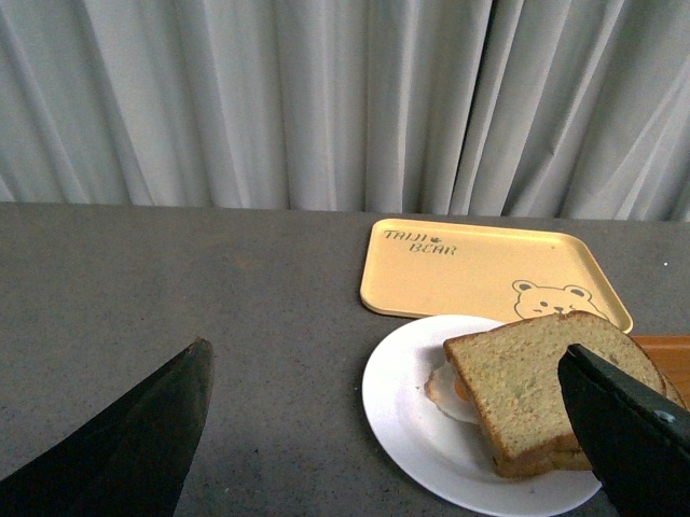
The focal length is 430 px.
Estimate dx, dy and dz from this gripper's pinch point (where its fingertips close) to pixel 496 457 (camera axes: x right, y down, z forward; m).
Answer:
(0.100, 0.116, 0.204)

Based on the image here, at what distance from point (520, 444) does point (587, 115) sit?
541 millimetres

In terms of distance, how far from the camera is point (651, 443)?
73 millimetres

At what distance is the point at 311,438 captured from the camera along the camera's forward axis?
353 millimetres

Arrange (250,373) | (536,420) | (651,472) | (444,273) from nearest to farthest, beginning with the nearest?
1. (651,472)
2. (536,420)
3. (250,373)
4. (444,273)

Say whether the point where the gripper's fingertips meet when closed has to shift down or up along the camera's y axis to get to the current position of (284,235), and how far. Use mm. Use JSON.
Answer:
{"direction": "up", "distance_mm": 66}

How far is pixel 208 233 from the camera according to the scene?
2.185 feet

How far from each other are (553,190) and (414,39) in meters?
0.338

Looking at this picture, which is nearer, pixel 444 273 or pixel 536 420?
pixel 536 420

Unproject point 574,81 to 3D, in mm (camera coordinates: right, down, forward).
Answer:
(317, -254, 590)

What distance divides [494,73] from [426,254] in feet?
0.853

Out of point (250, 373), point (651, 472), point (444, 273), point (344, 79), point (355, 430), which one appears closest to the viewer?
point (651, 472)

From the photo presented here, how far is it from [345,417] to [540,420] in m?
0.155

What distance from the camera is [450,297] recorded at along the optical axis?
522 mm

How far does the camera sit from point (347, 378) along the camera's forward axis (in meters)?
0.410

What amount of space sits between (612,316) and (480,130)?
0.308 meters

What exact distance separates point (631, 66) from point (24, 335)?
0.819 m

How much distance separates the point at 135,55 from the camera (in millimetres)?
594

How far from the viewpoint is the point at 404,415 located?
1.191ft

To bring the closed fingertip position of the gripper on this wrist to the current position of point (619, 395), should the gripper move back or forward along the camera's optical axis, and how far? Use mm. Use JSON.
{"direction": "back", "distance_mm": 22}

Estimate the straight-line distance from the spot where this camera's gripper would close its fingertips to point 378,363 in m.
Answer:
0.295

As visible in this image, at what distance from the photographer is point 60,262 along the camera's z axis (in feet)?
1.935

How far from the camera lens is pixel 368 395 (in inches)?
14.07

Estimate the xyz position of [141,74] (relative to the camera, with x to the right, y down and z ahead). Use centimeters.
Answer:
(-29.1, -27.2, 61.1)

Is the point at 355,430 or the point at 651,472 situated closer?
the point at 651,472

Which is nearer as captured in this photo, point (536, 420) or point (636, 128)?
point (536, 420)

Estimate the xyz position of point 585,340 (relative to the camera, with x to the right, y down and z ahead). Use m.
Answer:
(0.198, 0.063, 0.350)
